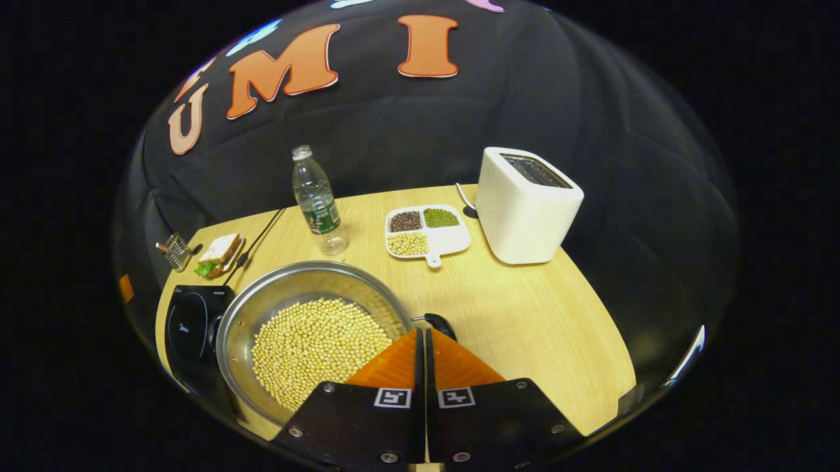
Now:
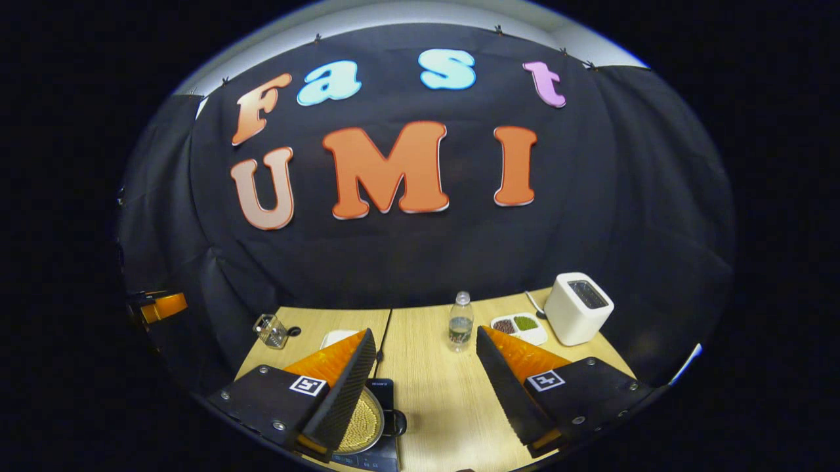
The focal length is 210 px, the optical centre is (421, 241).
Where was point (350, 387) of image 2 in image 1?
on the gripper
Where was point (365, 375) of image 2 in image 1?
on the gripper
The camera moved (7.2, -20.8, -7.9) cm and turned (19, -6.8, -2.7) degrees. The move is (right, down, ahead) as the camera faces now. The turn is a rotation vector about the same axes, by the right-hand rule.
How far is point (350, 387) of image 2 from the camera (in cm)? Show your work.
In image 1: it moves with the camera, so can't triangulate
Depth by eye ~ 7.3 cm
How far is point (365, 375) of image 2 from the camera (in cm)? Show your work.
In image 1: it moves with the camera, so can't triangulate
Depth by eye ~ 9.7 cm
